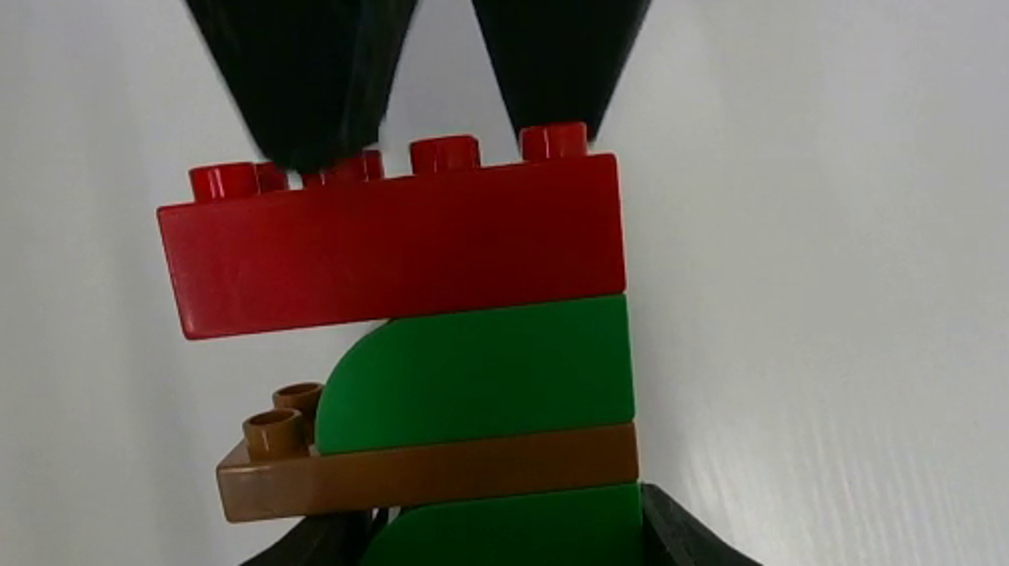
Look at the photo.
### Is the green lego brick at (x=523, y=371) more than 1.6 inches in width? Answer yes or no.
No.

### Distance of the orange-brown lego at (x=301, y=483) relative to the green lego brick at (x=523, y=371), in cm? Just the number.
3.8

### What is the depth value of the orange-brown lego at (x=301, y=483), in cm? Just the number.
11.8

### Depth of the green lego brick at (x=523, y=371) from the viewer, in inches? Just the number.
4.5

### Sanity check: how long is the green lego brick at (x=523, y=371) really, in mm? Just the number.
44

